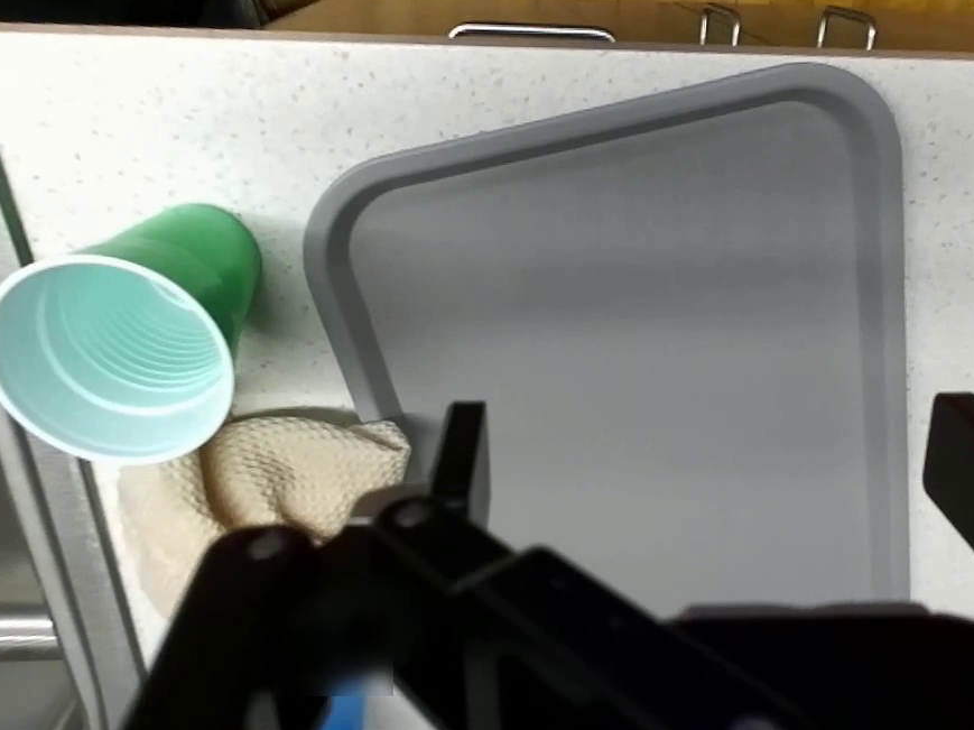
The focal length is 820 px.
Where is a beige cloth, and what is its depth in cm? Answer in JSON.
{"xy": [285, 469], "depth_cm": 43.2}
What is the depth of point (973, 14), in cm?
123.3
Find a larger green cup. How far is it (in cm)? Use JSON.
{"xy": [111, 323], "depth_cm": 37.6}
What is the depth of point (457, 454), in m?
0.14
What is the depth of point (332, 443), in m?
0.43
